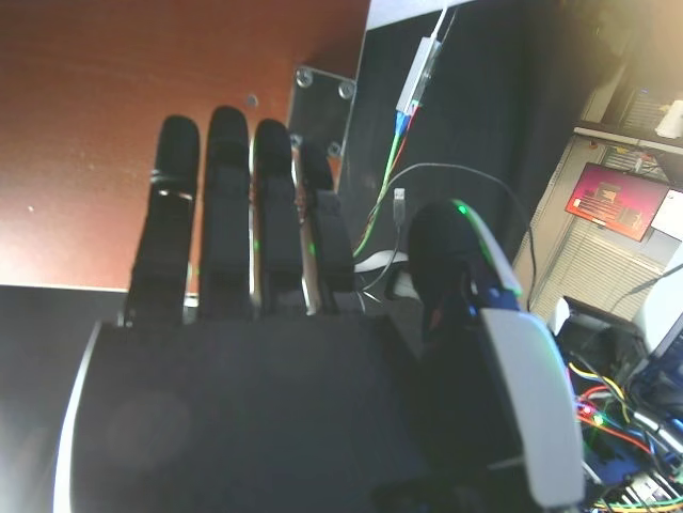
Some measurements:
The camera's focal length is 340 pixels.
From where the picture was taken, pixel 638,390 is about thirty-three centimetres away.
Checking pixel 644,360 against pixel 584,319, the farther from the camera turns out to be pixel 584,319.
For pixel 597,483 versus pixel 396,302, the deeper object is pixel 396,302.
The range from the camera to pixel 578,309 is forty-five centimetres.
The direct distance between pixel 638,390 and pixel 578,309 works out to fourteen centimetres.
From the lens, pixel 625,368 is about thirty-eight centimetres away.
